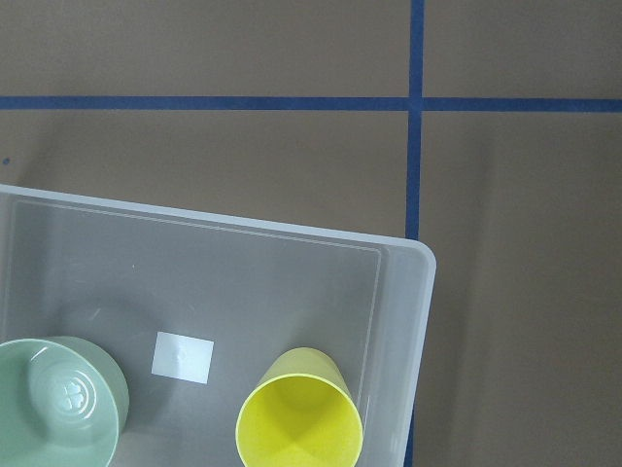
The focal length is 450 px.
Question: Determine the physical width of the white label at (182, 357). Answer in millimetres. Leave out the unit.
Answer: 44

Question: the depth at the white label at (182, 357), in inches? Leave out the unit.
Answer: 14.0

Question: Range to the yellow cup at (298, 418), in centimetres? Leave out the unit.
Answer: 33.3

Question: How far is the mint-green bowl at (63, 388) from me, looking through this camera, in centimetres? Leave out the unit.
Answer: 35.8

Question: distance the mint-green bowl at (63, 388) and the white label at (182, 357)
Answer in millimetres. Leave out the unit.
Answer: 99

